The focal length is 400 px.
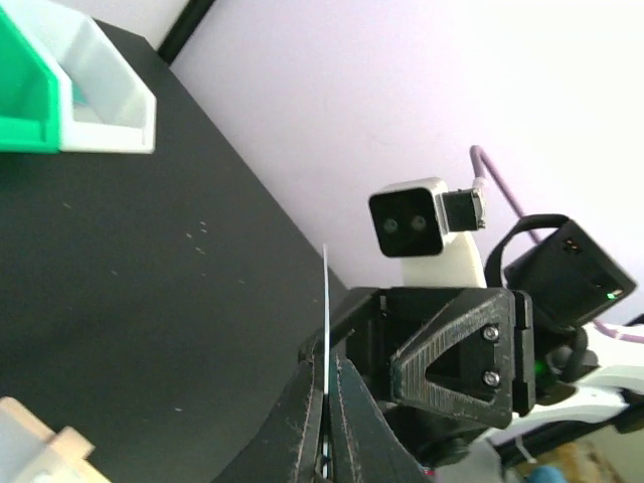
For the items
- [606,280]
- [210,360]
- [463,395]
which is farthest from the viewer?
[210,360]

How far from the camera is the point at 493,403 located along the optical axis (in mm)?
179

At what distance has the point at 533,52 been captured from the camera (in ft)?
1.909

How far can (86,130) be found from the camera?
40.6cm

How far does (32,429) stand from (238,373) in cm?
18.5

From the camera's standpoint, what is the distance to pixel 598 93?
56.2 cm

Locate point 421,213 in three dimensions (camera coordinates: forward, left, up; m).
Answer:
(0.222, -0.055, 0.017)

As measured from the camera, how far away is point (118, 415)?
0.968 ft

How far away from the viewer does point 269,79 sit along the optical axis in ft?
2.464

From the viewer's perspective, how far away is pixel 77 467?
0.825ft

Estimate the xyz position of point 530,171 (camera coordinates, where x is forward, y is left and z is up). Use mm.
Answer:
(615, -327, 115)

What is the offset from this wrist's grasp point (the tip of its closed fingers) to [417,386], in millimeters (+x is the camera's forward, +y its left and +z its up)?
(57, -36, -22)

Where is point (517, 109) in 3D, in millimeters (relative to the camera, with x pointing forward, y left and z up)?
(605, -301, 210)

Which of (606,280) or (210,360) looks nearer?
(606,280)

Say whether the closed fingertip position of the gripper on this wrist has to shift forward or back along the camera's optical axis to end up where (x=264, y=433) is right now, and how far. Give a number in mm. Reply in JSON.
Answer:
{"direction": "back", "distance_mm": 36}

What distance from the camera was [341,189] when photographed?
736 millimetres

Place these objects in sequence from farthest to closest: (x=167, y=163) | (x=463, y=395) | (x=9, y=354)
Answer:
(x=167, y=163) > (x=9, y=354) > (x=463, y=395)

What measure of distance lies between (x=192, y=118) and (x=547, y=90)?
1.895 ft

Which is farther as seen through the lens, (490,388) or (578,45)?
(578,45)

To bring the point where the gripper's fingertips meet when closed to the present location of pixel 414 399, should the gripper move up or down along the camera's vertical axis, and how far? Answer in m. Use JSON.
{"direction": "down", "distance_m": 0.027}

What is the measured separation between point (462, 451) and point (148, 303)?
0.330m

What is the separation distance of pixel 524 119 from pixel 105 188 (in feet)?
1.948

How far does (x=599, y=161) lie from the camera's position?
578 millimetres

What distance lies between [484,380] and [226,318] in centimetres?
31.7

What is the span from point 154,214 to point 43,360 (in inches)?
8.54

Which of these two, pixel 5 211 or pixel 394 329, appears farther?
pixel 5 211

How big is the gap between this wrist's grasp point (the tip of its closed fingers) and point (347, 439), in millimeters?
38
